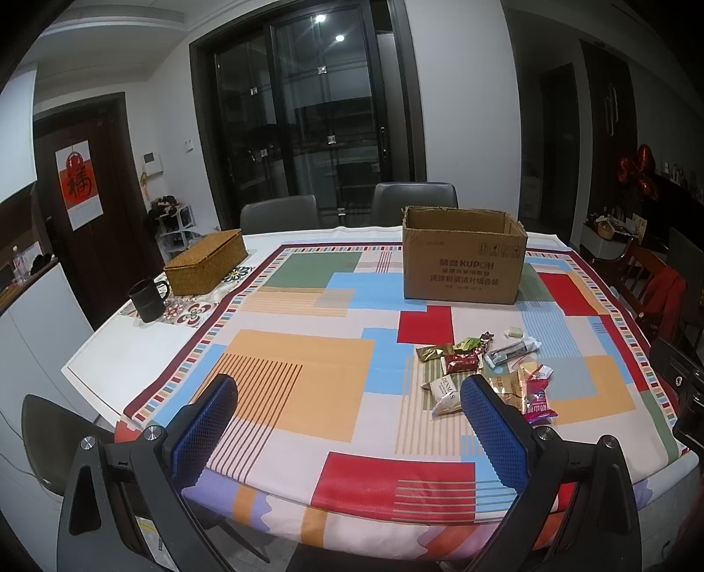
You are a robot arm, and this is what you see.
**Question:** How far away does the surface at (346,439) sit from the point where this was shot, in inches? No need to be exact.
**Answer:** approx. 12in

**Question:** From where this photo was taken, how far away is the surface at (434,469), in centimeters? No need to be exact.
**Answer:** approx. 25cm

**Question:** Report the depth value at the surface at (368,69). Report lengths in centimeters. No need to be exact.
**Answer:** approx. 118cm

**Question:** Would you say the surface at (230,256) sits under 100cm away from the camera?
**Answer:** yep

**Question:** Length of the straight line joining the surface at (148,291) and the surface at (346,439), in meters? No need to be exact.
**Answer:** approx. 0.60m

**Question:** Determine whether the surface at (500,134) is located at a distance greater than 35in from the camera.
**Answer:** yep

